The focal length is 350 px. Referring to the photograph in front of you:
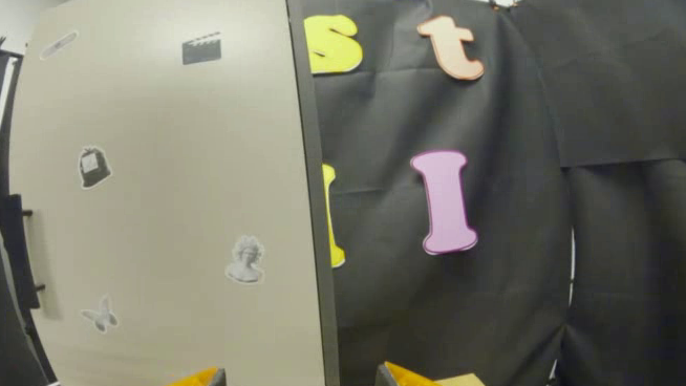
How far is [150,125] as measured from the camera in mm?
313

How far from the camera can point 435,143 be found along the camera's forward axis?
36.35 inches

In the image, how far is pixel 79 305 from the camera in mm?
287

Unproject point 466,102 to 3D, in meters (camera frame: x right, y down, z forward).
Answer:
(0.375, -0.317, 0.945)

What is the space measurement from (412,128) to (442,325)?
63.9 centimetres

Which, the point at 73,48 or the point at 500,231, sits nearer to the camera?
the point at 73,48

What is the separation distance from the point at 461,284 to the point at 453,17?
39.27 inches

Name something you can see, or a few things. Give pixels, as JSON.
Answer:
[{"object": "handle", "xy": [19, 250]}]

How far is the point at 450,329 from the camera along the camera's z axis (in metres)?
0.88

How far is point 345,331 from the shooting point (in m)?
0.84

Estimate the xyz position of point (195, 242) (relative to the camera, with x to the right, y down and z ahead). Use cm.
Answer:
(-14.9, 5.5, 31.4)

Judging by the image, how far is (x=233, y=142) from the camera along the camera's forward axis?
325 millimetres

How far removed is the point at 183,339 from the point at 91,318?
123 millimetres

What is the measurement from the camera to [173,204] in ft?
1.03

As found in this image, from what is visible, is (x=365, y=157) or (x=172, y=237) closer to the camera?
(x=172, y=237)

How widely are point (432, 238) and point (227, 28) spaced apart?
75.7cm

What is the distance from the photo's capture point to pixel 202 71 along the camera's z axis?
12.69 inches

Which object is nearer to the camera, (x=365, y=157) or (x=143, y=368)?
(x=143, y=368)
